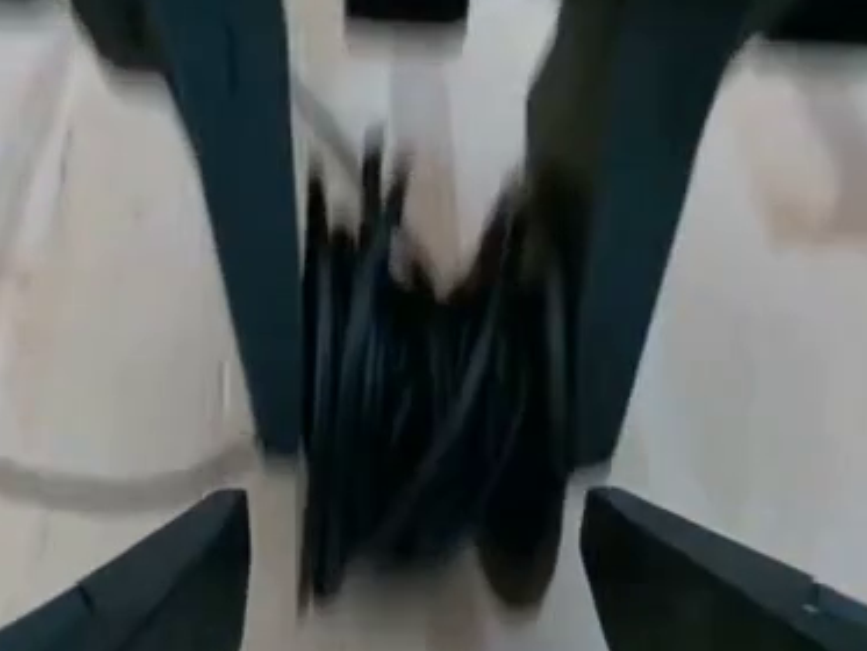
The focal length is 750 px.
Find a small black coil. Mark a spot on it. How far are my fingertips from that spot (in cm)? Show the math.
Where the fingertips would meet: pixel (421, 531), depth ≈ 10.9 cm
Small black coil: pixel (435, 373), depth ≈ 11.6 cm
Forward = object depth - fingertip depth = 11.6 - 10.9 = 0.7 cm
Right of the fingertips ≈ 0.3 cm
Down from the fingertips ≈ -2.3 cm
Distance = √(forward² + right² + down²) = √(0.7² + 0.3² + (-2.3)²) = 2.4 cm
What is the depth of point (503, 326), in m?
0.113
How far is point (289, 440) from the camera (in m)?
0.115
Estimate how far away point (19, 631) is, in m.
0.064
